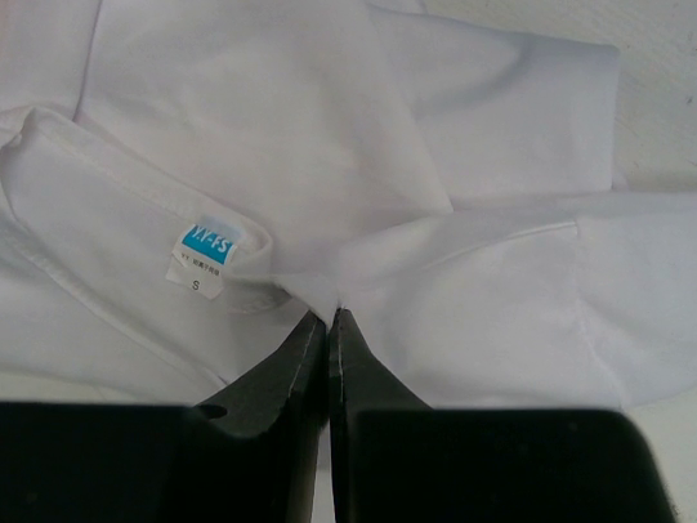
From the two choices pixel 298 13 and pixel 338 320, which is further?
pixel 298 13

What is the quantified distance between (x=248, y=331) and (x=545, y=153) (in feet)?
0.472

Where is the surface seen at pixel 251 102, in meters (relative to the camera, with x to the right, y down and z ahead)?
(-0.040, -0.065, 0.207)

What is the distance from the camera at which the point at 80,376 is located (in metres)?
0.231

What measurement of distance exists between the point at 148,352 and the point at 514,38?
0.211 metres

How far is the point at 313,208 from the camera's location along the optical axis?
0.696 feet

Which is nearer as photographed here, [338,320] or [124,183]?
[338,320]

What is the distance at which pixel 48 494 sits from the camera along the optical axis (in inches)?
1.21

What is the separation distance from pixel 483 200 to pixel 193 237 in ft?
0.395

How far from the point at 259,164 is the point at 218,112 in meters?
0.027

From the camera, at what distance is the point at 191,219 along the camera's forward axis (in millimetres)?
204

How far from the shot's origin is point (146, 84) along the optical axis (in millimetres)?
206

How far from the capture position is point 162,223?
20.4 centimetres

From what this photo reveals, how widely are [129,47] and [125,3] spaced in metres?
0.016

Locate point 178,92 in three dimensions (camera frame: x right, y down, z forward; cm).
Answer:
(-7.0, -7.0, 20.7)

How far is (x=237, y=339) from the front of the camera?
0.212 meters

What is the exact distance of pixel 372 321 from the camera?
0.203 meters

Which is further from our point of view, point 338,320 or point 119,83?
point 119,83

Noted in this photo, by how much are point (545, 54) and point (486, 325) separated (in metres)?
0.114

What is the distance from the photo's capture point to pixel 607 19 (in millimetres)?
231

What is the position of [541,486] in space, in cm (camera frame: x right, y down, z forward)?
(1.2, 1.4, 3.1)
